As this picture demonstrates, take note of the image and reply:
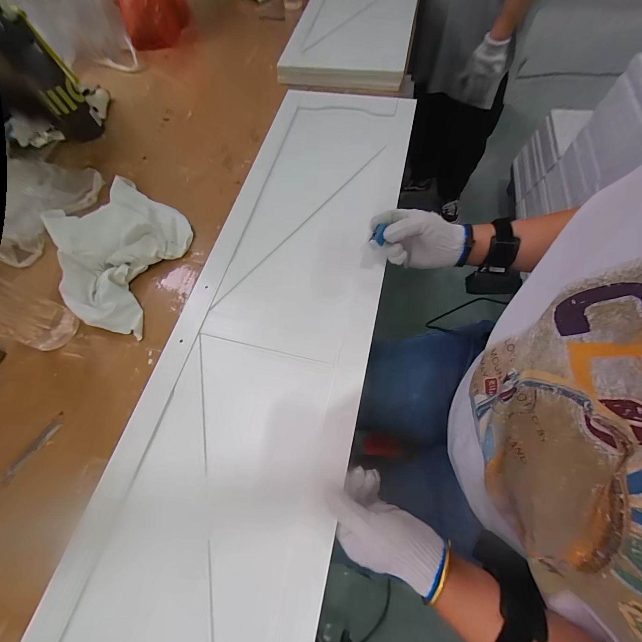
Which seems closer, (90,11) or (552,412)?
(552,412)

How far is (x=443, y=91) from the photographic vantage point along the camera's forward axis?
1035 millimetres

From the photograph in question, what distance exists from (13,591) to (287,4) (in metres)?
1.51

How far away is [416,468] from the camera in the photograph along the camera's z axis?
1.410 ft

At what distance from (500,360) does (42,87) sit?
37.71 inches

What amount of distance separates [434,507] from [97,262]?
648mm

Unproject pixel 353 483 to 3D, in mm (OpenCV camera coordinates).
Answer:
(40, 200, 339)

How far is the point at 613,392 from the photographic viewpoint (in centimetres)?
18.2

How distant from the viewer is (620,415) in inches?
7.13

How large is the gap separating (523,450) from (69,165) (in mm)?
998

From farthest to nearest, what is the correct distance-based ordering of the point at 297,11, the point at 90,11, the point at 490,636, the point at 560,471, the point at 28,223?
the point at 297,11, the point at 90,11, the point at 28,223, the point at 490,636, the point at 560,471

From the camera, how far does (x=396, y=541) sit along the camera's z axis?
0.28 m

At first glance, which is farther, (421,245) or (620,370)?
(421,245)

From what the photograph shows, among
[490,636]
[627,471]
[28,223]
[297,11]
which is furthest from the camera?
[297,11]

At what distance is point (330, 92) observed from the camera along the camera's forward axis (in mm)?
646

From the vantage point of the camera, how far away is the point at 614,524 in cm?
16.6

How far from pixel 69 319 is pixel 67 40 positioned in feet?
2.93

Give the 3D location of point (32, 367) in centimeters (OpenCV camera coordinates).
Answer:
(-44.1, 7.1, 42.1)

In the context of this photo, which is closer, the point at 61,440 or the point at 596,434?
the point at 596,434

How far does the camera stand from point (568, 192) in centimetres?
124.1

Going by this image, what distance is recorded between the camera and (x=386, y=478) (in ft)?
1.42

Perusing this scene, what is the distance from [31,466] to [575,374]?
2.035ft

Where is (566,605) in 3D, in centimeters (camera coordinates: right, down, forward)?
(23.0, 26.7, 25.8)
